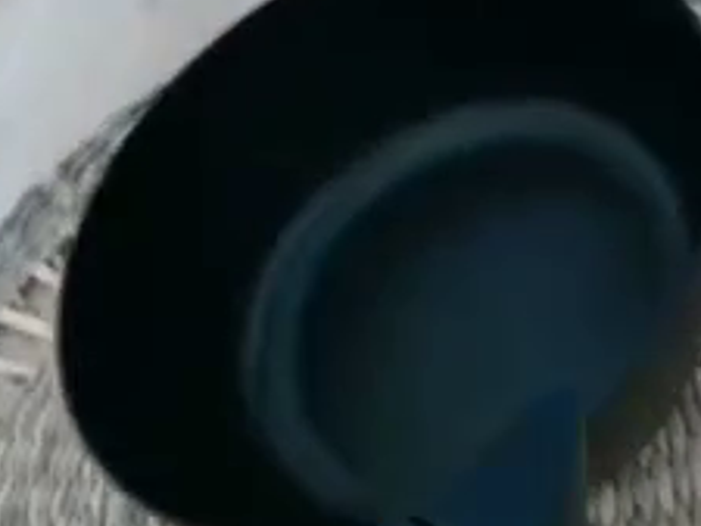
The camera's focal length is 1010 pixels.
From the viewpoint of this photo, point (x=73, y=281) is 253 mm away.
Point (x=172, y=20) is farther from the camera than point (x=627, y=70) by 164 mm.
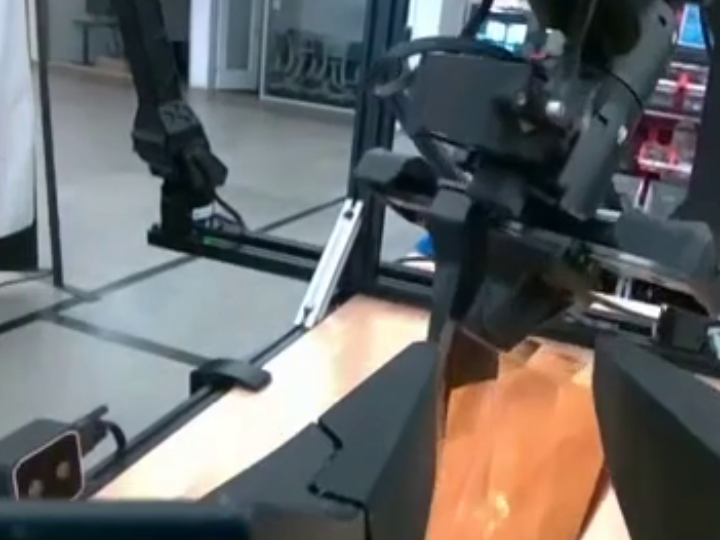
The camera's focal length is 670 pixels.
From the viewpoint of this photo, point (x=27, y=23) is 2481 mm away.
Point (x=643, y=155) is farther from the camera than point (x=655, y=339) by 1465 mm.
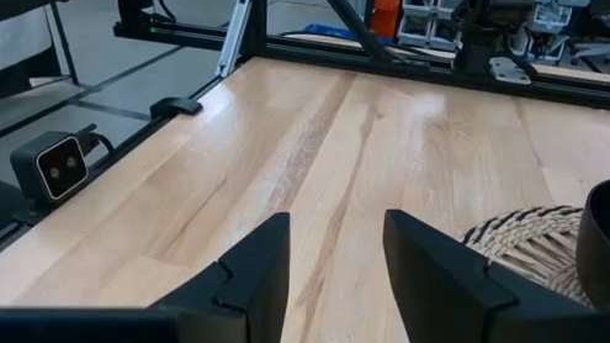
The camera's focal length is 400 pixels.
From the viewpoint of this photo, point (x=571, y=137) is 502 mm away.
Point (x=8, y=107) is farther from the camera than point (x=355, y=290) by 2058 mm.
